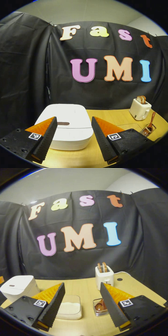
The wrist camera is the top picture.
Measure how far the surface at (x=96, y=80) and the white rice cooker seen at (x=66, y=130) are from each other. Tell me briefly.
Looks like 23.4 inches.

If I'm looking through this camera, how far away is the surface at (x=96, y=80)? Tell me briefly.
Somewhere near 29.1 inches.

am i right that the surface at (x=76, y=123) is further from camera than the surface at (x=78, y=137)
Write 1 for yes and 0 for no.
1

